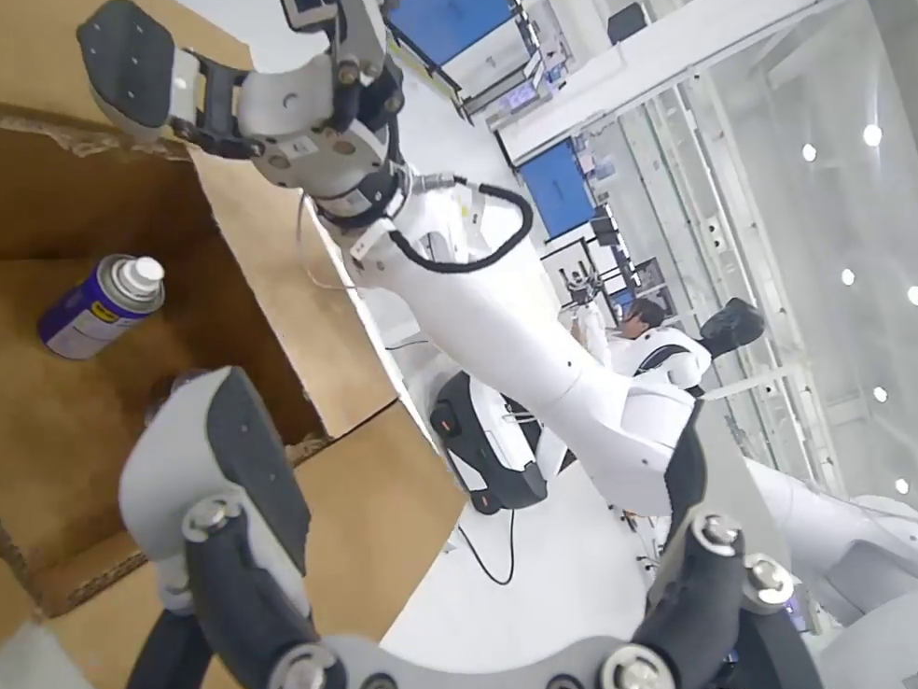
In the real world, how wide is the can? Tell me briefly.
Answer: That'd be about 4.0 cm.
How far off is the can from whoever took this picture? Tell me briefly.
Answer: Estimated at 28.4 cm.
